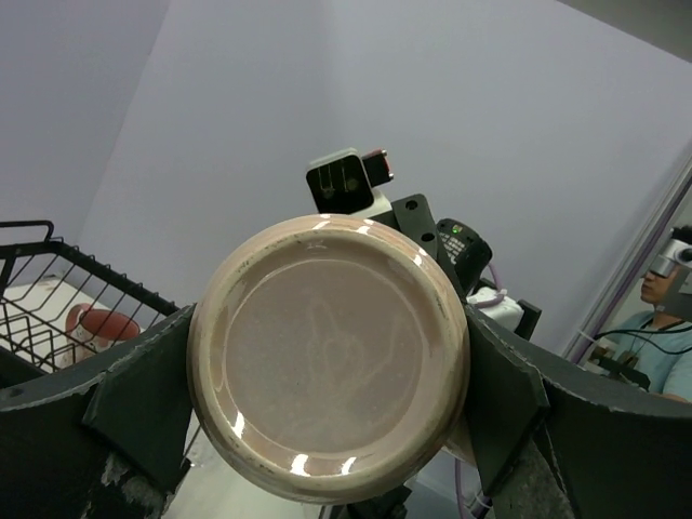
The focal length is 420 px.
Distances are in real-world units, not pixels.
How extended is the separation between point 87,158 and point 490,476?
0.979m

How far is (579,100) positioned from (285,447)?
33.27 inches

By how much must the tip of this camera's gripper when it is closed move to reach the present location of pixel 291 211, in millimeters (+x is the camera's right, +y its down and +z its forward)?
(-118, -130, 722)

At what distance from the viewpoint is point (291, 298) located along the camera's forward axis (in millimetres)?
118

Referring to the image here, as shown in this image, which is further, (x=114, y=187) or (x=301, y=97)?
(x=114, y=187)

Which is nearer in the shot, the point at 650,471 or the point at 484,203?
the point at 650,471

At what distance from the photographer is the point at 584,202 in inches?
30.38

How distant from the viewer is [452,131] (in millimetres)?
797

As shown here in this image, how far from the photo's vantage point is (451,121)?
796 millimetres

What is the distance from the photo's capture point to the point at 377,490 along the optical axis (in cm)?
11.3

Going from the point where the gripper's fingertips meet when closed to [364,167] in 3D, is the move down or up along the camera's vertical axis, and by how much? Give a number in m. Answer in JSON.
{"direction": "up", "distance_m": 0.092}

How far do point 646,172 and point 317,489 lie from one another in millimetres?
866

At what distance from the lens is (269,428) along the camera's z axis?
11.4 cm

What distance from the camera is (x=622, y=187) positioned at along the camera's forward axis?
759 mm

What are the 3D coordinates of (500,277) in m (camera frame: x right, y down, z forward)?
(0.283, 0.028, 0.808)

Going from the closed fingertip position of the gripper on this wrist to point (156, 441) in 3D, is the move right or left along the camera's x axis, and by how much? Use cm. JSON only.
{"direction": "left", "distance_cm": 4.0}

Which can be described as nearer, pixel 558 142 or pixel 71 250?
pixel 71 250

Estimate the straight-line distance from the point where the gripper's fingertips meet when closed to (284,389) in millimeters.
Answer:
36

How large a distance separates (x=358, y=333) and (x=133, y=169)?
0.958 metres

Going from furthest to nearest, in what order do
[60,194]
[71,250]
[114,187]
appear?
1. [114,187]
2. [60,194]
3. [71,250]

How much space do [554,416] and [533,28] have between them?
86.9cm

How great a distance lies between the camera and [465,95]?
78.8cm

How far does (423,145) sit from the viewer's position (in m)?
0.809

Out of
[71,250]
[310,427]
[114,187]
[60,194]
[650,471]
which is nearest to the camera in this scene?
[650,471]

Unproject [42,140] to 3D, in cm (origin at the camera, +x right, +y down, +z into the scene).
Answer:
(-54.8, -21.7, 73.7)

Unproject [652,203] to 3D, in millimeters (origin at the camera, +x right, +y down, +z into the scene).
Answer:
(543, -107, 755)

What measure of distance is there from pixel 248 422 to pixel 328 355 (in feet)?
0.092
